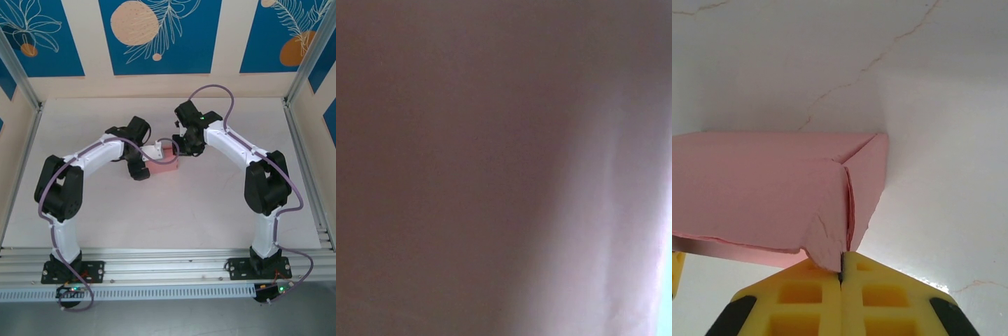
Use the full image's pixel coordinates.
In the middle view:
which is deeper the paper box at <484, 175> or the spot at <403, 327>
the spot at <403, 327>
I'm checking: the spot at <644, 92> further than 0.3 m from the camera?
no
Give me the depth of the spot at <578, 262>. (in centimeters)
13.5 cm
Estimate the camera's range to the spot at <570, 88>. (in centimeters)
12.4 cm
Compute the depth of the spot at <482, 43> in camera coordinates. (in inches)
5.0 in
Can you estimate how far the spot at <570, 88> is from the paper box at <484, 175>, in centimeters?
4.3 cm
